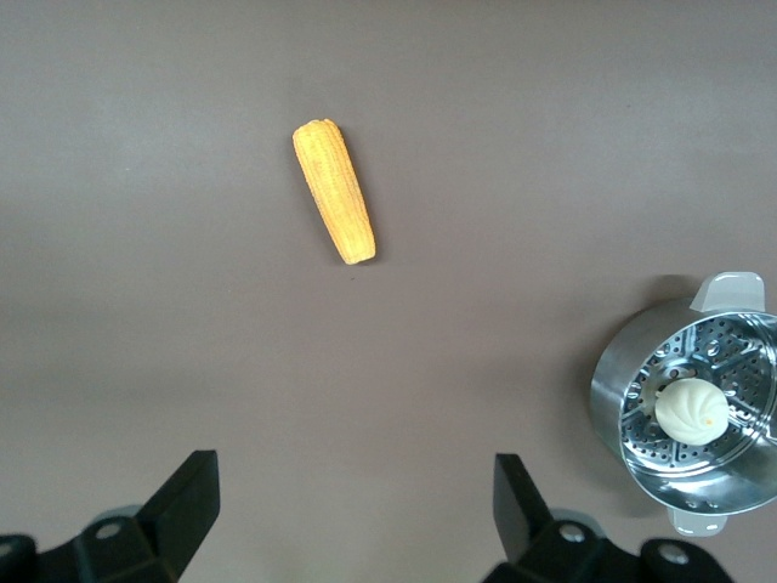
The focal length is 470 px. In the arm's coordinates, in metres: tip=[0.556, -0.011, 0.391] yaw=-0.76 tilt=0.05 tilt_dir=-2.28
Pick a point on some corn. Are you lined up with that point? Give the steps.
Corn: pixel (319, 146)
Going straight down, the gripper lands at: (378, 289)
Error right in the image ≈ -0.056 m
Error up in the image ≈ 0.155 m
Image right, in the arm's axes = (cos(yaw), sin(yaw)) = (cos(-0.76), sin(-0.76)) = (0.725, -0.689)
Image up, in the arm's axes = (-sin(yaw), cos(yaw)) = (0.689, 0.725)
Move = error right · image right + error up · image up = -0.056 · (0.725, -0.689) + 0.155 · (0.689, 0.725) = (0.066, 0.151) m
Goal = tip + move = (0.556, -0.011) + (0.066, 0.151) = (0.622, 0.140) m
Length of the move = √(0.066² + 0.151²) = 0.165 m
Lined up (within 0.02 m)? 0.165 ≥ 0.02, so no
